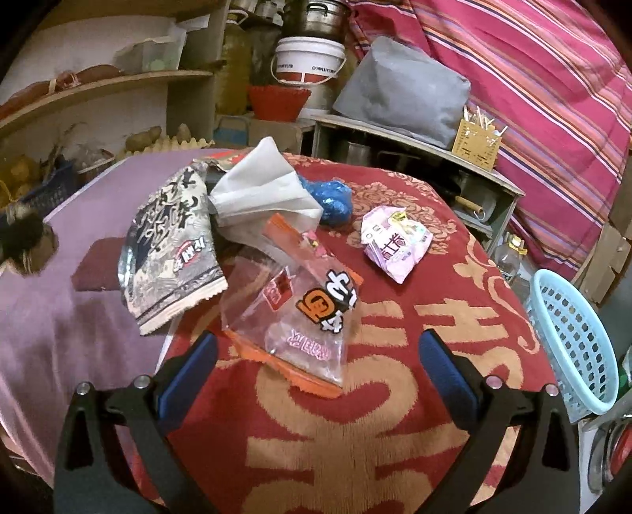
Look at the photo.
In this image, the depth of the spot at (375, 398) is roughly 12 cm.
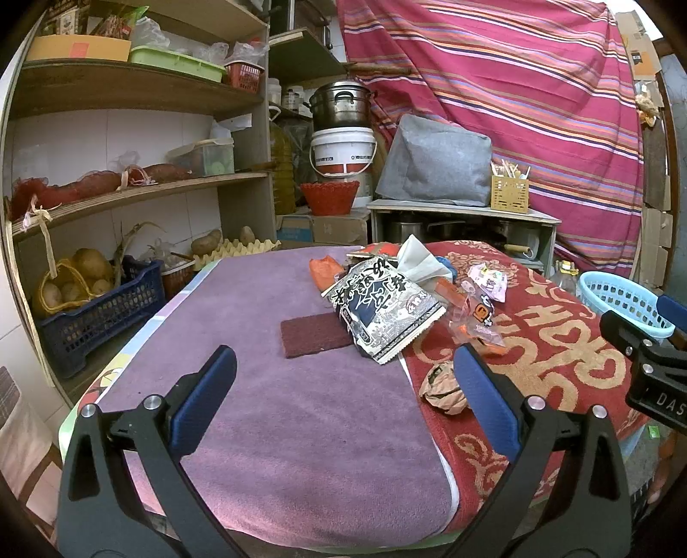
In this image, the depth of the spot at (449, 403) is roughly 17 cm.
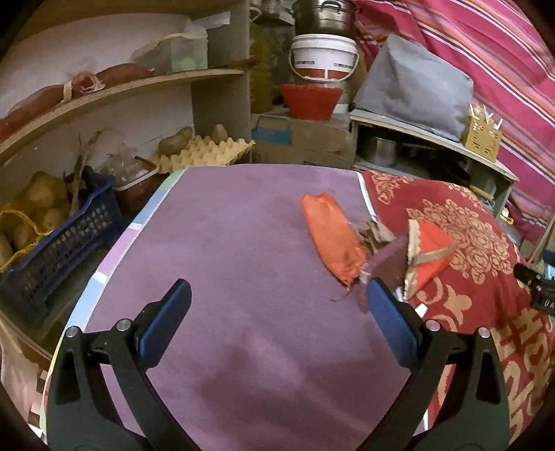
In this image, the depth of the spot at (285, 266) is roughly 22 cm.
